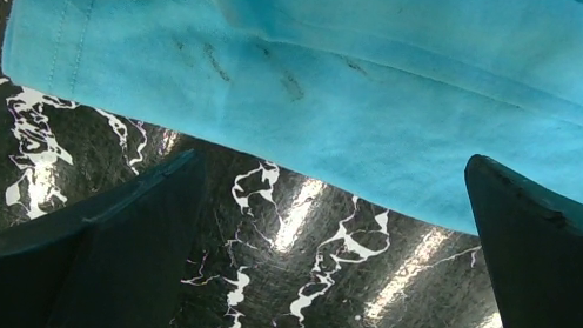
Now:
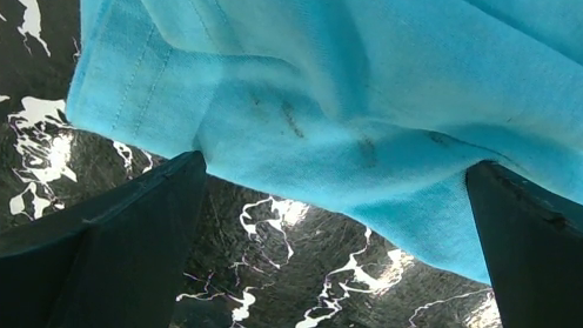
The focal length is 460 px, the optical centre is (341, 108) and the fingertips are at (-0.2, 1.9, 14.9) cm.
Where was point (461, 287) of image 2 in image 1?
[446, 249]
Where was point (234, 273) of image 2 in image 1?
[228, 252]
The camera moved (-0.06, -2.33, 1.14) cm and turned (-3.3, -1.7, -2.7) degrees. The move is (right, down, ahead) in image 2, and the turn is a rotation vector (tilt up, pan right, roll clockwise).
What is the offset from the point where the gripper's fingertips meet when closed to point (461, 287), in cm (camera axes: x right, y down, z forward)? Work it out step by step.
In image 1: (446, 249)
Lens distortion: small
Without the rotation = (446, 249) rotated by (3.3, 1.7, 2.7) degrees = (453, 226)
Shift in y = 226 - 287 = -61 px
Pixels from centre = 226 - 108 = 118 px
Depth = (focal length · move down - pixels from centre · move ahead) / shift = (460 · (-2.33) - 118 · 1.14) / (-61) = (-1071.8 - 134.52) / (-61) = -1206.32 / (-61) = 19.8 cm
Right of the camera = (x - centre x) · depth / focal length = (461 - 341) · 19.8 / 460 = 5.2 cm
Down from the camera = (y - centre y) · depth / focal length = (287 - 108) · 19.8 / 460 = 7.7 cm
From the fingertips = (right, down, depth) - fingertips = (5.2, 7.7, 19.8) - (-0.2, 1.9, 14.9) = (5.4, 5.8, 4.9) cm
Between the fingers? no
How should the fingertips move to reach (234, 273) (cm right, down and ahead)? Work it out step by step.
In image 1: (228, 252)
Lens distortion: small
Without the rotation = (228, 252) rotated by (3.3, 1.7, 2.7) degrees = (238, 218)
Shift in y = 218 - 273 = -55 px
Pixels from centre = 218 - 108 = 110 px
Depth = (focal length · move down - pixels from centre · move ahead) / shift = (460 · (-2.33) - 110 · 1.14) / (-55) = (-1071.8 - 125.4) / (-55) = -1197.2 / (-55) = 21.8 cm
Right of the camera = (x - centre x) · depth / focal length = (234 - 341) · 21.8 / 460 = -5.1 cm
Down from the camera = (y - centre y) · depth / focal length = (273 - 108) · 21.8 / 460 = 7.8 cm
From the fingertips = (right, down, depth) - fingertips = (-5.1, 7.8, 21.8) - (-0.2, 1.9, 14.9) = (-4.9, 5.9, 6.9) cm
Between the fingers? no
